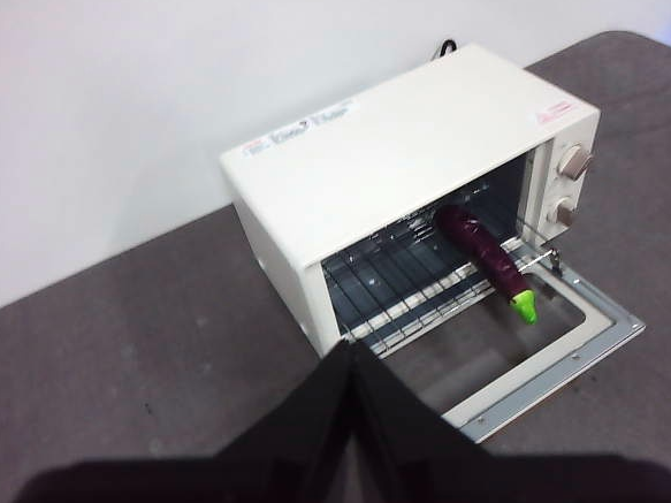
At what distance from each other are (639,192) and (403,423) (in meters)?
0.77

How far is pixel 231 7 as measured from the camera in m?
0.67

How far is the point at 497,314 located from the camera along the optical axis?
2.047ft

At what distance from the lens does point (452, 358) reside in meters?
0.59

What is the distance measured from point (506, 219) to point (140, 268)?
1.724 ft

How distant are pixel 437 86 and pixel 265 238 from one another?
274 mm

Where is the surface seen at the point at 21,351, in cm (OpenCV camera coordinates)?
(-41.8, 13.4, 71.2)

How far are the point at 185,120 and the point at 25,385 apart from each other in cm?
40.1

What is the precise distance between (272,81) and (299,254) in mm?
394

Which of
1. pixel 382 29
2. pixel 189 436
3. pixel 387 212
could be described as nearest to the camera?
pixel 387 212

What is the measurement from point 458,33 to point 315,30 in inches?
10.50

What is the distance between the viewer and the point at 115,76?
25.91 inches

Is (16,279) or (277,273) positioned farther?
(16,279)

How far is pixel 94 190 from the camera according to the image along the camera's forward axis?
739 mm

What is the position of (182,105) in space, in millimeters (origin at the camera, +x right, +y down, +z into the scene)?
(-208, -199, 721)

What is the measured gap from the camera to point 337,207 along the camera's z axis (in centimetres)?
49.7

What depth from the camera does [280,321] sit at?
676mm

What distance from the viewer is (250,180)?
549 millimetres

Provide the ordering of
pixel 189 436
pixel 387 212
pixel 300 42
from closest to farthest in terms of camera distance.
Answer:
pixel 387 212, pixel 189 436, pixel 300 42

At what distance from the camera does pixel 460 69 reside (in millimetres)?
630

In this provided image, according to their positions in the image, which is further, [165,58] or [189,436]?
[165,58]

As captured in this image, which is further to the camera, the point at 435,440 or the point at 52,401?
the point at 52,401

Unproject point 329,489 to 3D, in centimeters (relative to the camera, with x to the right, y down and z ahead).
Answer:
(-0.1, 4.2, 9.3)
